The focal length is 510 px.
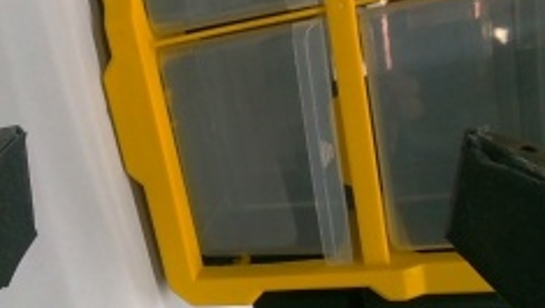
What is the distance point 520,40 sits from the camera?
21.3 cm

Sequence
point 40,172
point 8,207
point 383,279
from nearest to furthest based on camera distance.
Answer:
point 8,207, point 40,172, point 383,279

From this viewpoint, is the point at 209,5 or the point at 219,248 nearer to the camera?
the point at 209,5

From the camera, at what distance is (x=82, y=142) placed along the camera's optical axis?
21.2cm

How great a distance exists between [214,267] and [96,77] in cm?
11.4

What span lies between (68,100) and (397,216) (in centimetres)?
15.7

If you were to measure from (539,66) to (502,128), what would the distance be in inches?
1.10

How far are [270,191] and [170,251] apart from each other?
2.34 inches

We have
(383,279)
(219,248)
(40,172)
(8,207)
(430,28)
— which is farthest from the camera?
(219,248)

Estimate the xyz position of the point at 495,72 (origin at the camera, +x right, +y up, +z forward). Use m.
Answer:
(0.089, 0.033, 0.219)

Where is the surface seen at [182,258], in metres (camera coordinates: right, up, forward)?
(-0.046, -0.053, 0.253)

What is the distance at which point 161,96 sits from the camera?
0.238 m

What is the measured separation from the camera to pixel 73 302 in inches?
7.63

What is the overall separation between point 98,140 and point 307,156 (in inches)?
3.84

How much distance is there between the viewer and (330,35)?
219mm

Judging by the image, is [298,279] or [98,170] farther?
[298,279]

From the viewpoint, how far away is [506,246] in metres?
0.093

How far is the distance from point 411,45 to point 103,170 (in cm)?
14.6

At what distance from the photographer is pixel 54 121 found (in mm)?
194

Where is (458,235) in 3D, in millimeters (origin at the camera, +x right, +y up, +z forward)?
(35, -16, 104)

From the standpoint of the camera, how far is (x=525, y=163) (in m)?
0.089

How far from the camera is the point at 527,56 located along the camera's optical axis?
215 mm
